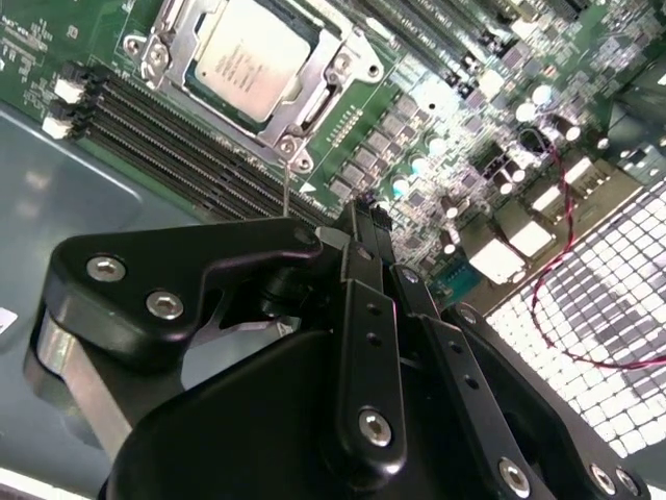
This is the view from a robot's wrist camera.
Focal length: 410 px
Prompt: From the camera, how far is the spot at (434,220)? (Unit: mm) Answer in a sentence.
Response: The camera sees the spot at (434,220) at a depth of 224 millimetres.

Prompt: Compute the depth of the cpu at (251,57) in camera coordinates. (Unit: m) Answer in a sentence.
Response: The camera sees the cpu at (251,57) at a depth of 0.179 metres.

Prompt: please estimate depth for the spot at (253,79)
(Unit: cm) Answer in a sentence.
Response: From where the picture was taken, the spot at (253,79) is about 18.4 centimetres away.

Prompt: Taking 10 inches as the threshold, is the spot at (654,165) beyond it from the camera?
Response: Nope.

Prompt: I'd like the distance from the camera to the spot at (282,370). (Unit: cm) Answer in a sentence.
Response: The estimated depth of the spot at (282,370) from the camera is 7.7 centimetres.

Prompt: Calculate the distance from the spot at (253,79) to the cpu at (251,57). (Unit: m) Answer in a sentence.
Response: The Euclidean distance from the spot at (253,79) to the cpu at (251,57) measures 0.009 metres.

